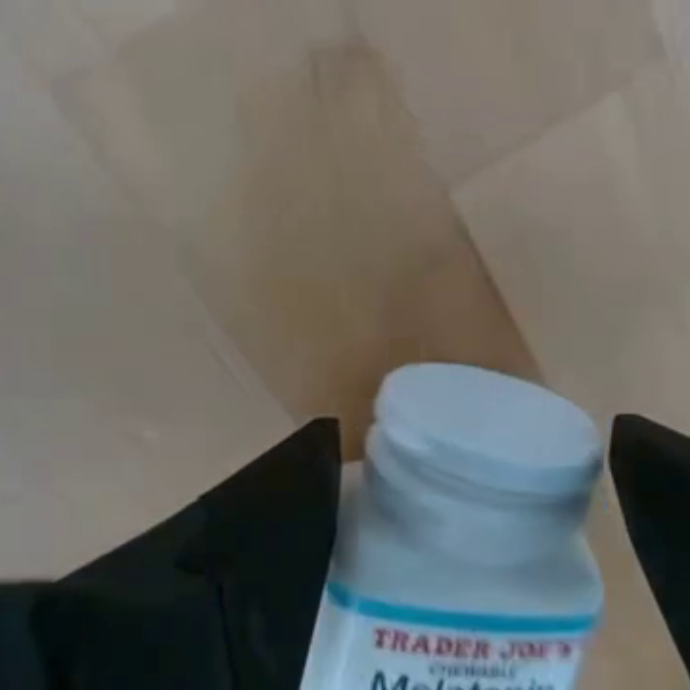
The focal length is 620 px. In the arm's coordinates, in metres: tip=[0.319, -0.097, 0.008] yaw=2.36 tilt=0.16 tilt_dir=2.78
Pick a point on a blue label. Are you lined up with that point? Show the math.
Blue label: pixel (466, 616)
Spot straight below the gripper: (478, 451)
Error right in the image: about -0.006 m
Error up in the image: about -0.016 m
Image right, in the arm's axes = (cos(yaw), sin(yaw)) = (cos(2.36), sin(2.36)) = (-0.710, 0.704)
Image up, in the arm's axes = (-sin(yaw), cos(yaw)) = (-0.704, -0.710)
Move = error right * image right + error up * image up = -0.006 * (-0.710, 0.704) + (-0.016) * (-0.704, -0.710) = (0.016, 0.007) m
Target = tip + move = (0.319, -0.097) + (0.016, 0.007) = (0.335, -0.090) m
Length of the move = sqrt(0.016^2 + 0.007^2) = 0.017 m
Lined up (within 0.02 m)? 0.017 < 0.02, so yes
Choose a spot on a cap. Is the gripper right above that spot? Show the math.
Cap: pixel (491, 426)
Spot straight below the gripper: (478, 451)
Error right in the image: about 0.001 m
Error up in the image: about 0.008 m
Image right, in the arm's axes = (cos(yaw), sin(yaw)) = (cos(2.36), sin(2.36)) = (-0.710, 0.704)
Image up, in the arm's axes = (-sin(yaw), cos(yaw)) = (-0.704, -0.710)
Move = error right * image right + error up * image up = 0.001 * (-0.710, 0.704) + 0.008 * (-0.704, -0.710) = (-0.006, -0.005) m
Target = tip + move = (0.319, -0.097) + (-0.006, -0.005) = (0.313, -0.102) m
Length of the move = sqrt((-0.006)^2 + (-0.005)^2) = 0.008 m
Lined up (within 0.02 m)? 0.008 < 0.02, so yes
